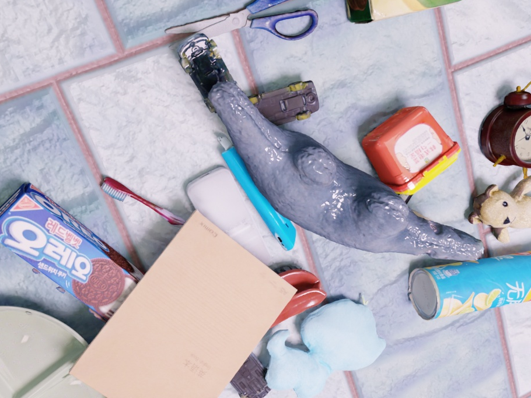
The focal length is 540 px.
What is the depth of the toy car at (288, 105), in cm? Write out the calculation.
Opposite edges: (254, 105), (315, 87)
True size ~ 7.1 cm
Apparent size = sqrt((315 - 254)**2 + (105 - 87)**2) = 64 px
Distance from the camera = focal length * true size / apparent size = 540 * 7.1 / 64 = 59.9 cm
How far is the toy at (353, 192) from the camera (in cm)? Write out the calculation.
Opposite edges: (210, 89), (476, 260)
True size ~ 34.9 cm
Apparent size = sqrt((476 - 210)**2 + (260 - 89)**2) = 316 px
Distance from the camera = focal length * true size / apparent size = 540 * 34.9 / 316 = 59.6 cm
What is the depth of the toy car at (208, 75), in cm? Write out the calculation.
Opposite edges: (176, 51), (214, 110)
True size ~ 7.6 cm
Apparent size = sqrt((214 - 176)**2 + (110 - 51)**2) = 70 px
Distance from the camera = focal length * true size / apparent size = 540 * 7.6 / 70 = 58.6 cm
